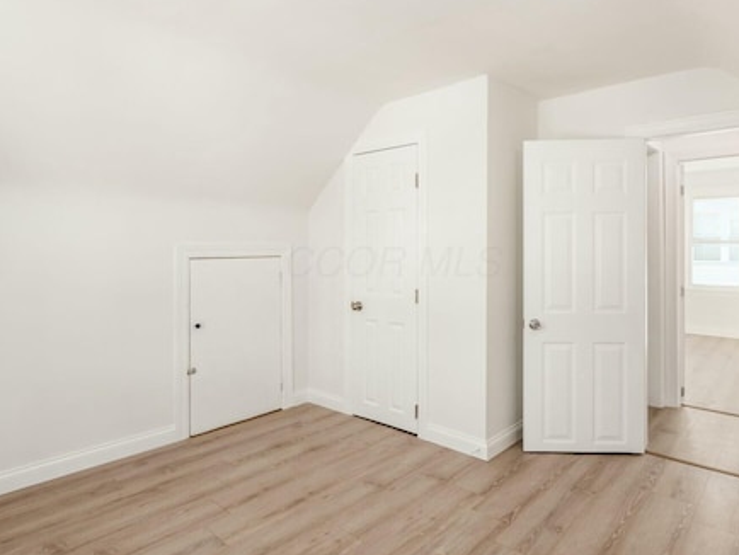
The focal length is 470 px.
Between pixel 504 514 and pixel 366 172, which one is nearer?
pixel 504 514

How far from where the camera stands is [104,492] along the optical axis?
2.79 meters

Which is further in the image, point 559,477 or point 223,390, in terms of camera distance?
point 223,390

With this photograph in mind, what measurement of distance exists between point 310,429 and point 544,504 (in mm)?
1793

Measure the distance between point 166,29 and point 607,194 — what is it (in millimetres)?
2745

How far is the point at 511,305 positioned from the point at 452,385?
0.70 meters

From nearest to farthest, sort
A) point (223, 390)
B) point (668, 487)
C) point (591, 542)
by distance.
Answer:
point (591, 542)
point (668, 487)
point (223, 390)

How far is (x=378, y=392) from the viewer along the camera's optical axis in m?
3.73

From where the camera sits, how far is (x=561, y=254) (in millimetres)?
3064

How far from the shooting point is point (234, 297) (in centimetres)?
374

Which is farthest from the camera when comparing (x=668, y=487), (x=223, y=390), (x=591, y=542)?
(x=223, y=390)

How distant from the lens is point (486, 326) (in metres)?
3.04

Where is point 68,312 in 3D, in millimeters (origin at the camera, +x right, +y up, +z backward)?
(-1837, -207, -2988)

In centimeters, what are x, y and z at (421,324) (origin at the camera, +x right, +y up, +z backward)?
(39, -33, -339)

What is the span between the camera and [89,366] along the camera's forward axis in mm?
3077

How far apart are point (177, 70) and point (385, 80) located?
50.2 inches

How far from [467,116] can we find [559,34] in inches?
31.9

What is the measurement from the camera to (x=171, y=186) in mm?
3268

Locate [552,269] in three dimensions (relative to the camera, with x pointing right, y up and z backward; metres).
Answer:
(1.24, 0.06, -3.09)

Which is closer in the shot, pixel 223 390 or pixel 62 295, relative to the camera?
pixel 62 295

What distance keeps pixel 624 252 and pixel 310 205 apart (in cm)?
254

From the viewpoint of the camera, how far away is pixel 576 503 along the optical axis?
2502 millimetres

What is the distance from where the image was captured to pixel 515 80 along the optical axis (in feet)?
9.99
